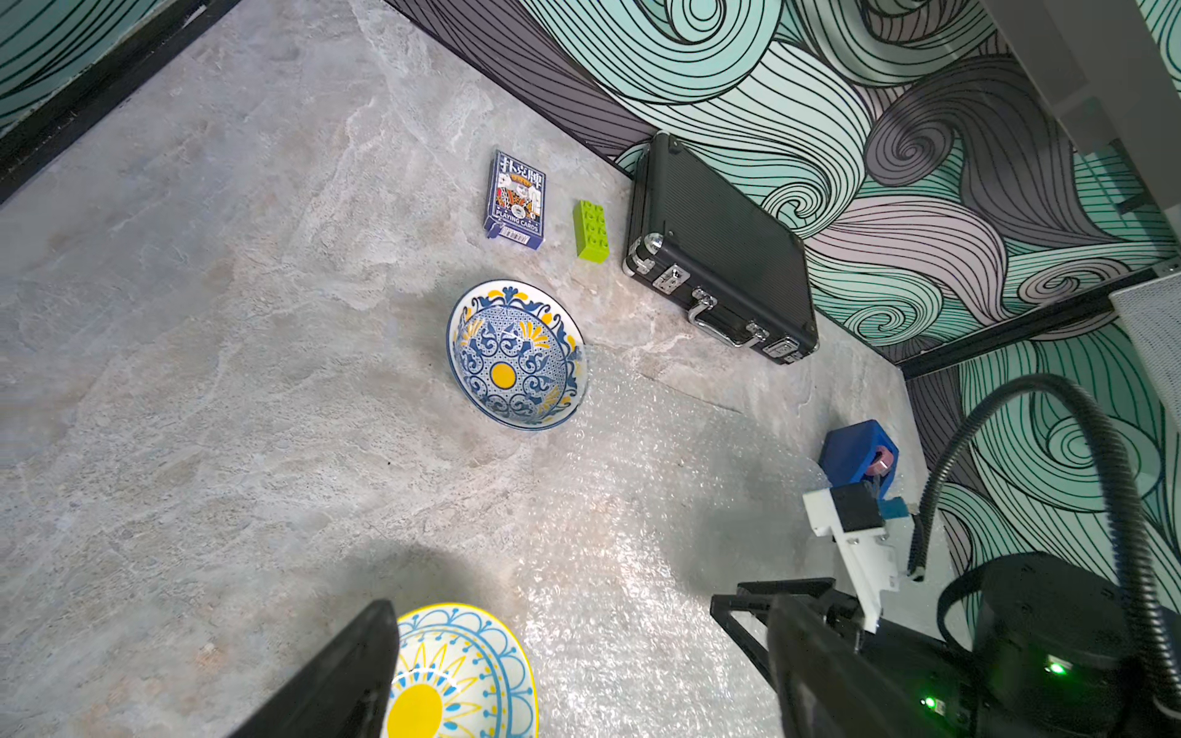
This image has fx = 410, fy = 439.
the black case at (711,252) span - 30.5cm.
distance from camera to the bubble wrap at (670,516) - 40.3cm.
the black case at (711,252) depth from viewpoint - 49.0cm.
